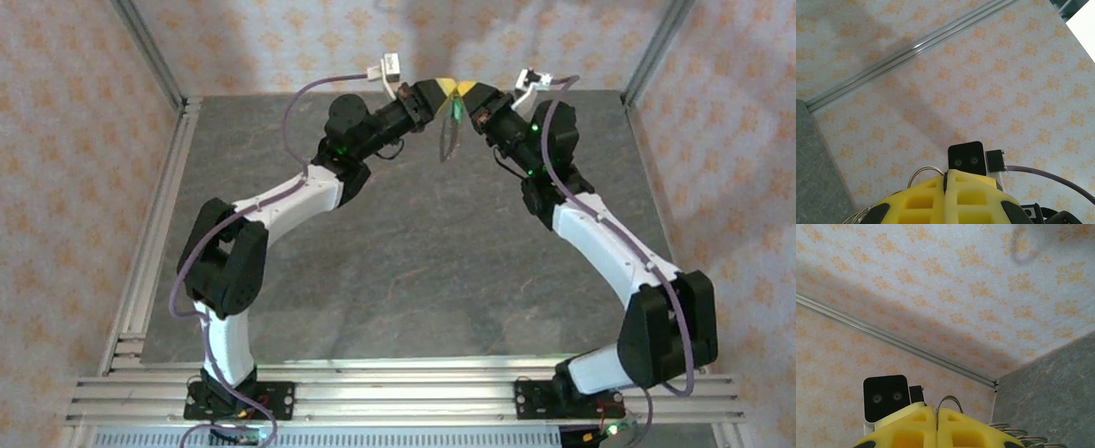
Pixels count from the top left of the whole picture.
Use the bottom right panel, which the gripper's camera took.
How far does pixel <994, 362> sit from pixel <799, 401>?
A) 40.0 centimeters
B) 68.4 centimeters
B
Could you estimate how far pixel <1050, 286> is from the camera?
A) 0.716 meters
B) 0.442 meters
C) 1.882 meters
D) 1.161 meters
B
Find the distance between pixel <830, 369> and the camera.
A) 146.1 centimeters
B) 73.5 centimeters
B
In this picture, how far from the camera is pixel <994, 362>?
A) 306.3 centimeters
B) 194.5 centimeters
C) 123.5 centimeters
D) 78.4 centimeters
D
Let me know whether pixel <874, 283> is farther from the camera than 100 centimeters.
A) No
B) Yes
A
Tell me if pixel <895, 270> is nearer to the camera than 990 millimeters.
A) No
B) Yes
B
